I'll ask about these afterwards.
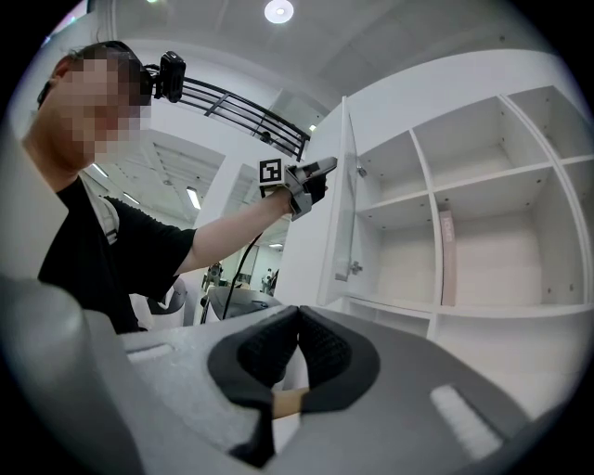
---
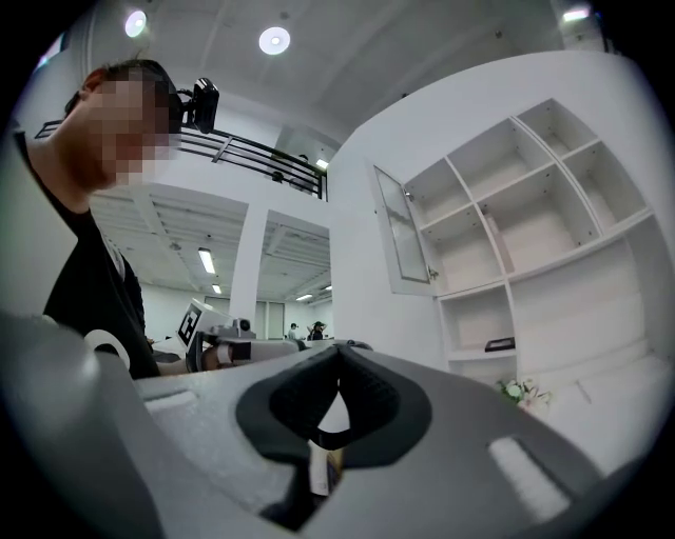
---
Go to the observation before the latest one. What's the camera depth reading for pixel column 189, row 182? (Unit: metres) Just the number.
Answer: 2.47
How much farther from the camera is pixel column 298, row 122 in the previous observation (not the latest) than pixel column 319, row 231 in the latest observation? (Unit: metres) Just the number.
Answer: 1.35
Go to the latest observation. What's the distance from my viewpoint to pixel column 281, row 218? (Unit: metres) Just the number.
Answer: 1.73
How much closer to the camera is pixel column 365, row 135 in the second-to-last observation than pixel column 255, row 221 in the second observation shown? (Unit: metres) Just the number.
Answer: 0.48
